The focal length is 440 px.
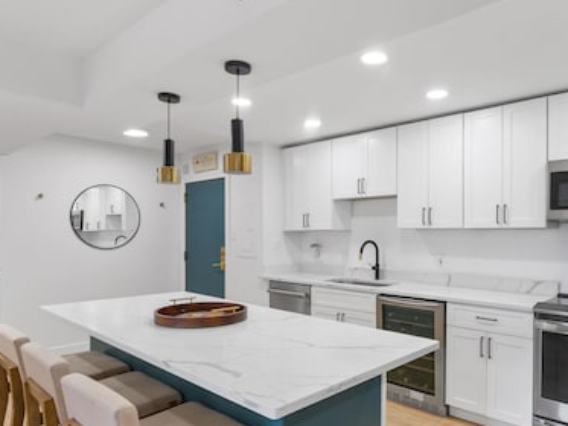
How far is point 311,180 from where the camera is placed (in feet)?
15.0

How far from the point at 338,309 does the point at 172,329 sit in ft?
6.30

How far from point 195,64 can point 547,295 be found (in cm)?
279

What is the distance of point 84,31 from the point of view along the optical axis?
265 centimetres

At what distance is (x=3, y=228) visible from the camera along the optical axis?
4.71m

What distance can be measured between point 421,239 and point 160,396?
8.81 ft

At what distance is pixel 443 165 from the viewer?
134 inches

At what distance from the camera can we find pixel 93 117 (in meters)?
3.50

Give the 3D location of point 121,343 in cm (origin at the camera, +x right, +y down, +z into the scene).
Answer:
(-68, 56, 196)

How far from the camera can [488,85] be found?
2.75m

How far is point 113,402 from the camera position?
1332mm

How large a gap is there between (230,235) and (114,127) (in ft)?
5.36

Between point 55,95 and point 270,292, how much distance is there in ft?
8.45

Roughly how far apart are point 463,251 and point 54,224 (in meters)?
4.18

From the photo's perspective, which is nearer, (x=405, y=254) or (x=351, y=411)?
(x=351, y=411)

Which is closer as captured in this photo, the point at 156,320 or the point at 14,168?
the point at 156,320

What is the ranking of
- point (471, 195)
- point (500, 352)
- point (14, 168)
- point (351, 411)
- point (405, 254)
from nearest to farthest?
1. point (351, 411)
2. point (500, 352)
3. point (471, 195)
4. point (405, 254)
5. point (14, 168)

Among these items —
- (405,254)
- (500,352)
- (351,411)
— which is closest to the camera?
(351,411)

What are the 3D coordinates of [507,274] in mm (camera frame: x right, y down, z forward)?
(1786, 490, 3247)

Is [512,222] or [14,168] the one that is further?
[14,168]

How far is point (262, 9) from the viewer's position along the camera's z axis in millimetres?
1711

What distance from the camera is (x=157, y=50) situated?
2352 mm

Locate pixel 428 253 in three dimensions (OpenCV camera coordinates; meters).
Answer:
(1.33, 0.37, 3.82)
